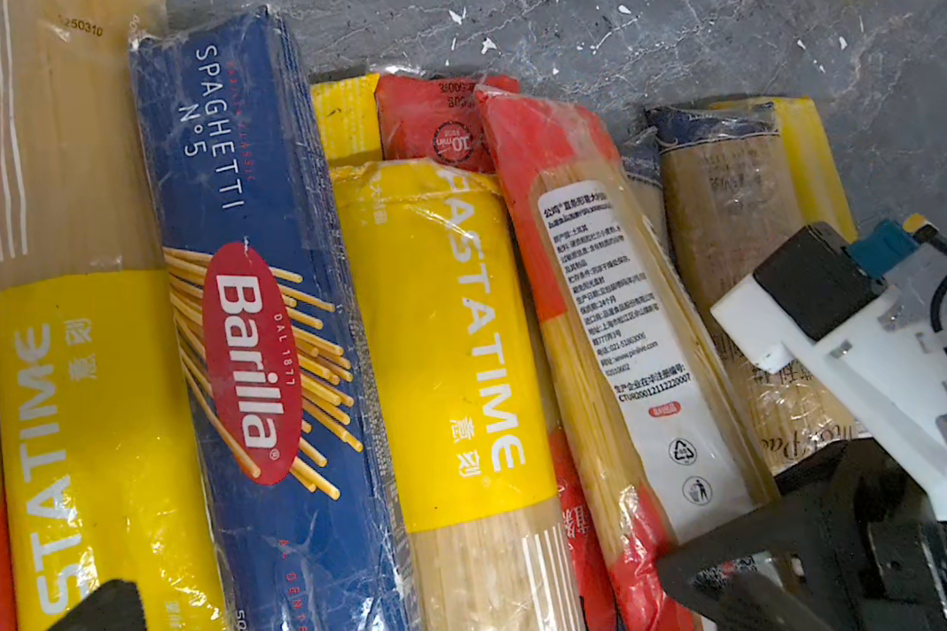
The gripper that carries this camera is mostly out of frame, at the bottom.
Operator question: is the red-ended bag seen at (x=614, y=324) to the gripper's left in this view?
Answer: no
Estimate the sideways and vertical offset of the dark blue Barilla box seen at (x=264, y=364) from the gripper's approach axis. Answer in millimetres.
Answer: left 59 and down 35
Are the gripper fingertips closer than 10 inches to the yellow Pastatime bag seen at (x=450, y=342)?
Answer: yes
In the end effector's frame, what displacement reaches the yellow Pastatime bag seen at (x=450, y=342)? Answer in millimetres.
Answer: right 9, down 49 and forward 153
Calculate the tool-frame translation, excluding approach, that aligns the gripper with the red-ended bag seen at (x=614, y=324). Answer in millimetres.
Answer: right 81 and down 46
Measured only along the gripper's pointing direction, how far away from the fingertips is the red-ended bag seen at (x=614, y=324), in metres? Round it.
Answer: 0.16
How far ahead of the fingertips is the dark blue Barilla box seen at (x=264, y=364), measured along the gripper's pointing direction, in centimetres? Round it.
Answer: 12
